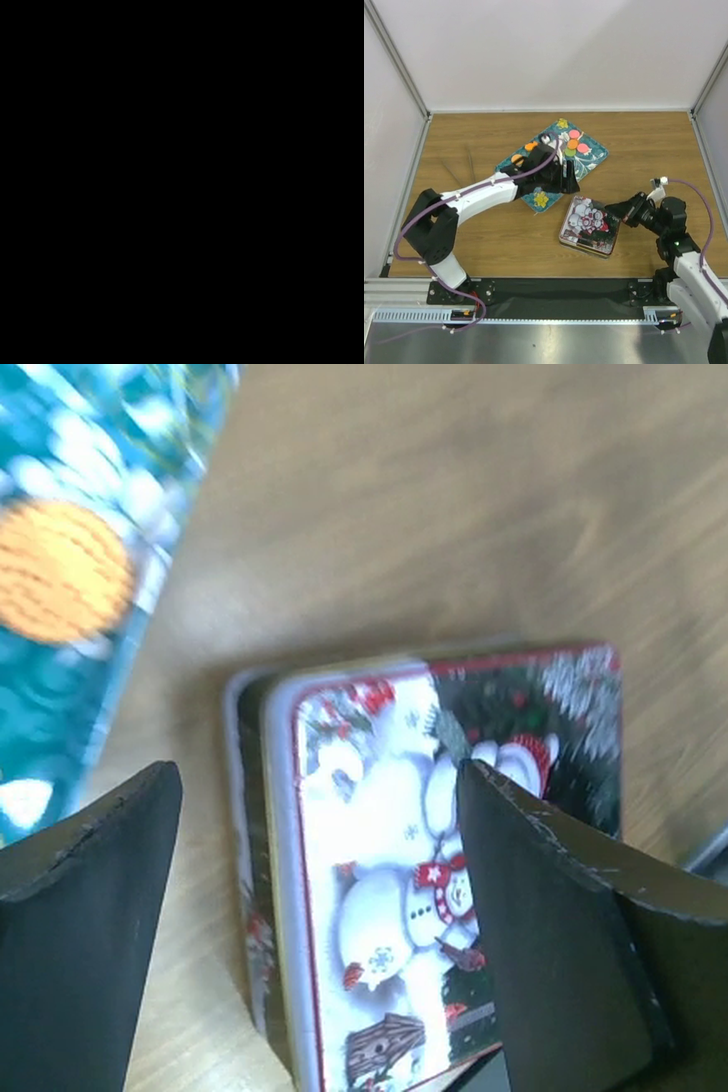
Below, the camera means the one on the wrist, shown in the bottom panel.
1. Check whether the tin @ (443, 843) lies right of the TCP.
Yes
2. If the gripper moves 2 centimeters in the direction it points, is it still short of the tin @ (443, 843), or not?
Yes
